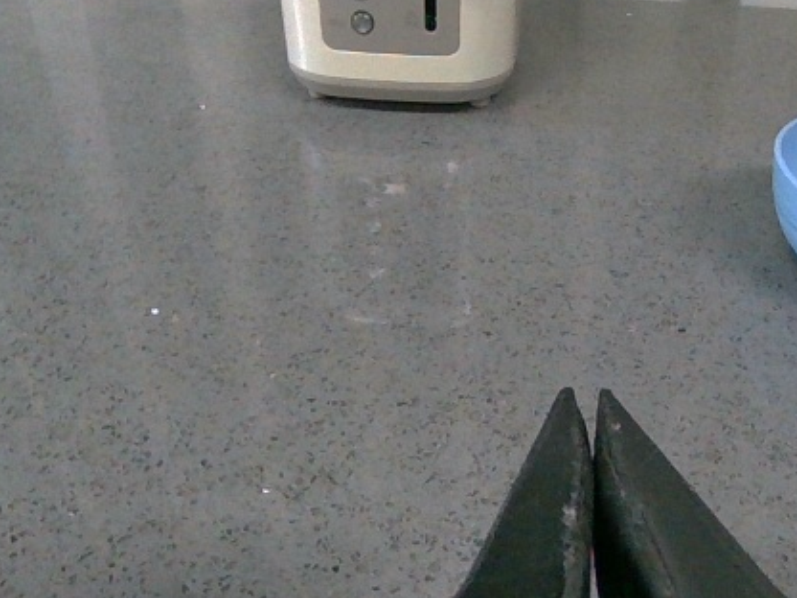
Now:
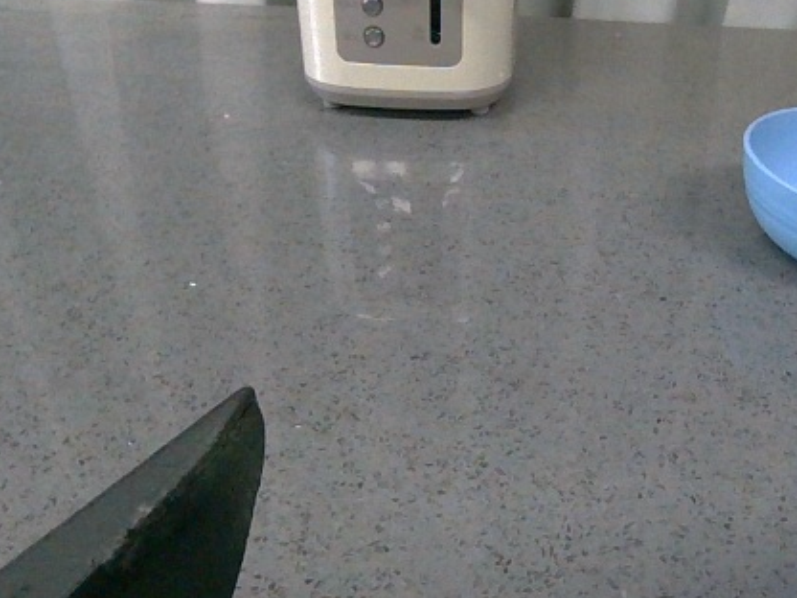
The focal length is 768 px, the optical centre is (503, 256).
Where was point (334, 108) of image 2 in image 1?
[320, 99]
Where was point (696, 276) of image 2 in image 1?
[718, 303]
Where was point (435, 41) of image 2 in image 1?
[430, 27]
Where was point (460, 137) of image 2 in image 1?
[458, 132]
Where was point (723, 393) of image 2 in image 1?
[751, 451]
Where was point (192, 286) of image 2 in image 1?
[154, 313]
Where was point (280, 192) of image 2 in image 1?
[257, 198]
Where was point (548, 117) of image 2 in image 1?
[554, 110]
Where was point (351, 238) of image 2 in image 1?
[334, 254]
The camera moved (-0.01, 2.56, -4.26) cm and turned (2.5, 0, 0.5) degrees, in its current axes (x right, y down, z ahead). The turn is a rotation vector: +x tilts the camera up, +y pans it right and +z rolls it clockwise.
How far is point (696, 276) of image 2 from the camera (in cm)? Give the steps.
Match in image 1: (718, 303)
Lens distortion: small
Without the rotation = (718, 303) rotated by (-2.5, 0, -0.5) degrees = (719, 335)
Shift in y = 335 - 276 = 59 px
Pixels from centre = 335 - 256 = 79 px
Depth = (focal length * move down - pixels from centre * move ahead) / shift = (768 * 2.56 - 79 * (-4.26)) / 59 = (1966.08 - (-336.54)) / 59 = 2302.62 / 59 = 39.0 cm
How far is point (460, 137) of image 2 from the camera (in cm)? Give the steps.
Match in image 1: (458, 132)
Lens distortion: small
Without the rotation = (458, 132) rotated by (-2.5, 0, -0.5) degrees = (457, 167)
Shift in y = 167 - 137 = 30 px
Pixels from centre = 167 - 256 = -89 px
Depth = (focal length * move down - pixels from centre * move ahead) / shift = (768 * 2.56 - (-89) * (-4.26)) / 30 = (1966.08 - 379.14) / 30 = 1586.94 / 30 = 52.9 cm
